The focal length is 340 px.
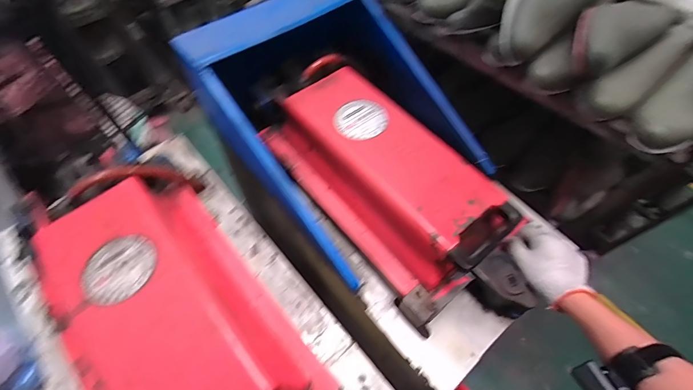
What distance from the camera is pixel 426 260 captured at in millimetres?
565

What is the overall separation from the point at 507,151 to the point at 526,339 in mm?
828

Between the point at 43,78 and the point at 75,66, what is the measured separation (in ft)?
1.346

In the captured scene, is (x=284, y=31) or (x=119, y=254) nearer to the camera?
(x=119, y=254)

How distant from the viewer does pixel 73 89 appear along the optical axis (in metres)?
1.326

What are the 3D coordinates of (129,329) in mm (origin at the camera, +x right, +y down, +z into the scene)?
(-286, 177, 449)

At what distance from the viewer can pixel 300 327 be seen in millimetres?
595

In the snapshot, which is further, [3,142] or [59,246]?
[3,142]

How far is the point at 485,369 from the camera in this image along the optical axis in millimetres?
1411

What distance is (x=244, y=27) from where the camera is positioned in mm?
678

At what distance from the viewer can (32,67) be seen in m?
1.212

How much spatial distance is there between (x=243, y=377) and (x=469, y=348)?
36.6cm

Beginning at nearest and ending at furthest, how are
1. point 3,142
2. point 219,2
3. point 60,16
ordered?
point 3,142
point 60,16
point 219,2

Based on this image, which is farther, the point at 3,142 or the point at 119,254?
the point at 3,142

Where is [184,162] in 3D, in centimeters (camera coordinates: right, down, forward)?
(-36.2, -7.3, 76.3)

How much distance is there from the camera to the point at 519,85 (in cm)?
65.3

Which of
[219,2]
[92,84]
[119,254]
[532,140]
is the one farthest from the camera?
[219,2]

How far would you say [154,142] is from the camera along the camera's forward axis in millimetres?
1798

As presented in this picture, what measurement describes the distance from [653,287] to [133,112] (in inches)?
102.71

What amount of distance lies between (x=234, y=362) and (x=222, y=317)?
62 millimetres

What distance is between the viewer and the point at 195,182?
721mm

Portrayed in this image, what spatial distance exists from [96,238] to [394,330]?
49.5 cm

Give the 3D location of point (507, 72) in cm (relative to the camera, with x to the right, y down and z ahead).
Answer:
(30.2, -23.0, 64.0)
